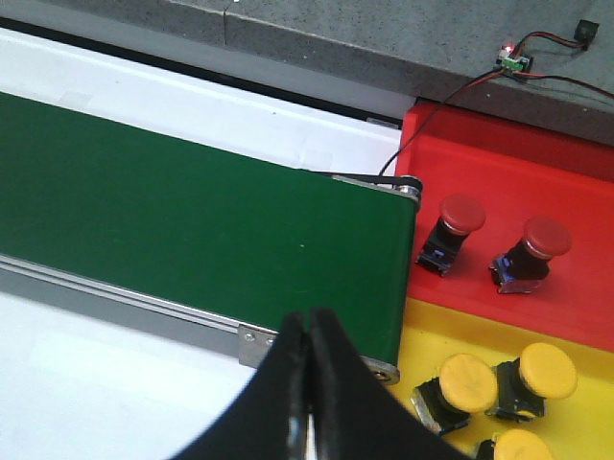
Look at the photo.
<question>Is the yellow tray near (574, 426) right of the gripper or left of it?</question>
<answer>right</answer>
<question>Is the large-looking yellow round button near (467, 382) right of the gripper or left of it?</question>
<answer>right</answer>
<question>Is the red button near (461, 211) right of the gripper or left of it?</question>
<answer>right</answer>
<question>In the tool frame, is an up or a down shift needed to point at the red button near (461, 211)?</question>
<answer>down</answer>
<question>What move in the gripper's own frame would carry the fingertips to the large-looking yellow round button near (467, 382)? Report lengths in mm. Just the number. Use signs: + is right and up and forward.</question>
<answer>(101, -134, 151)</answer>
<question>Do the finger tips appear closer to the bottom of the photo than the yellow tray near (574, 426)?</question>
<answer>no</answer>
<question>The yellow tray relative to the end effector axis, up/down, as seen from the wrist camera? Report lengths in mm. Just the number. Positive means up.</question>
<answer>-211</answer>
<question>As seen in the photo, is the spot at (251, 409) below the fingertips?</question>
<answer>yes</answer>
